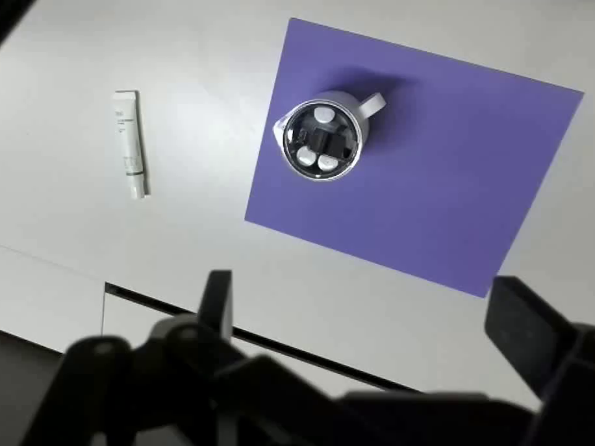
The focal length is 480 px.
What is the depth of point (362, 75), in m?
0.547
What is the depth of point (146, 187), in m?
0.675
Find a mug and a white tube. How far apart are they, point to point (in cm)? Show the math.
Mug: pixel (321, 132), depth ~ 49.1 cm
White tube: pixel (125, 98), depth ~ 62.5 cm
Gap in the image plane ~ 25.5 cm
Depth gap = 62.5 - 49.1 = 13.4 cm
Total distance = sqrt(gap in the image plane**2 + depth gap**2) = sqrt(25.5**2 + 13.4**2) = 28.8 cm
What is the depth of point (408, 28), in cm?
51.9
